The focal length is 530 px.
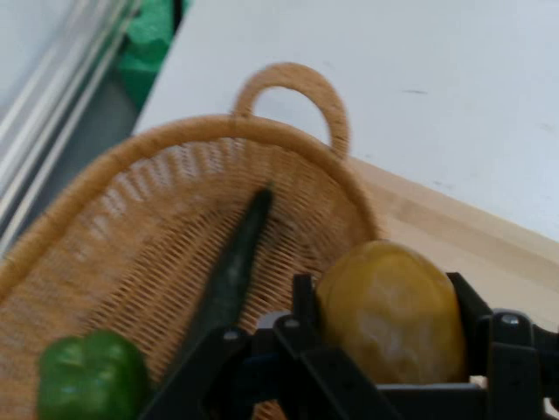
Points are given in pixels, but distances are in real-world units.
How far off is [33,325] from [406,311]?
356 mm

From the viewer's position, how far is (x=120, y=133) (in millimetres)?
891

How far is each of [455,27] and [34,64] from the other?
1.747ft

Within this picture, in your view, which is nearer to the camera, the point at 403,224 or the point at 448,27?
the point at 403,224

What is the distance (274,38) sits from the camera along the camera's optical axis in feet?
2.059

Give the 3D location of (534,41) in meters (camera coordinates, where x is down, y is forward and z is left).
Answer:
(-0.179, 0.570, -0.271)

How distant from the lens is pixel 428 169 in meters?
0.493

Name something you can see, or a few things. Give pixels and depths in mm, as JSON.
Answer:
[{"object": "cucumber", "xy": [232, 271], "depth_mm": 409}, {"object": "green pepper", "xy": [91, 376], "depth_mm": 333}, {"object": "basket", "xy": [157, 174], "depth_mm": 467}, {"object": "fruit", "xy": [393, 314], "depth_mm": 147}]

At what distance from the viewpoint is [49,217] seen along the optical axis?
416 mm

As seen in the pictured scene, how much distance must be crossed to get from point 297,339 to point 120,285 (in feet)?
1.160

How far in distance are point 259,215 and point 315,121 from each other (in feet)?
0.495

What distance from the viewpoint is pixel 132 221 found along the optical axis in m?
0.466

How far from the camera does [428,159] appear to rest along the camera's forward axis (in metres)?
0.500

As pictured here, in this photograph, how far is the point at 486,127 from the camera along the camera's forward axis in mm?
512

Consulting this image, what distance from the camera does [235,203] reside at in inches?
18.90

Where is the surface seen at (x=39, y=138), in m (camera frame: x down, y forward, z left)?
(-0.087, 0.656, 0.295)

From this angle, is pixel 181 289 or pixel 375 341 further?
pixel 181 289

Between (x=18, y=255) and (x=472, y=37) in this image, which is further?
(x=472, y=37)
